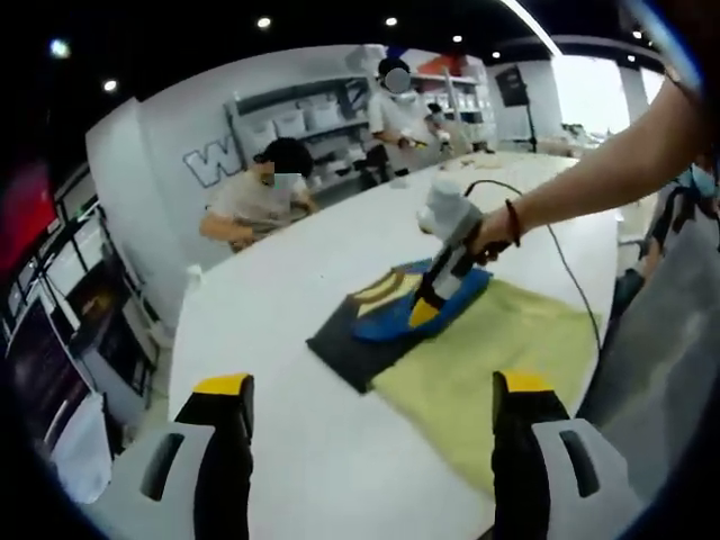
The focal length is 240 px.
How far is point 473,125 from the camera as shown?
127.73 inches

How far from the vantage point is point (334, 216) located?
103.6 cm

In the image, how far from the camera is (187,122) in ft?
5.463

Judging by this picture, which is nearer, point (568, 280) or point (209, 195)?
point (568, 280)

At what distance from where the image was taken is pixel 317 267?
660mm

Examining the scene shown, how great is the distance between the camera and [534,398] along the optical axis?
0.070 meters

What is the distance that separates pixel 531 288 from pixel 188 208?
2841mm

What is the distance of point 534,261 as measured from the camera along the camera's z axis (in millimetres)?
427

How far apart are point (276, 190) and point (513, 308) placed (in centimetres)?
111.7

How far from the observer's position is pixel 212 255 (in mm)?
2294

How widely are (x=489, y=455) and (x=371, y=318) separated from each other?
0.976ft

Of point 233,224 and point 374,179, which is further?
point 374,179

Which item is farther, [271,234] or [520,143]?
[520,143]

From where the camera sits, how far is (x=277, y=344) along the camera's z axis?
16.98 inches

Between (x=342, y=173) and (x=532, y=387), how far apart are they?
2589 millimetres

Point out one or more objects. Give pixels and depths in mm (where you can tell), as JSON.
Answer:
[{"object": "yellow-green cloth", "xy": [495, 360], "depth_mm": 283}, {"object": "cable", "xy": [575, 281]}]

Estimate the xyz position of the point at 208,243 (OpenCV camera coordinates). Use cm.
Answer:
(-174.0, -31.5, 223.7)

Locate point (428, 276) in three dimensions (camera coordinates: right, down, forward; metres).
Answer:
(0.091, 0.006, 0.344)
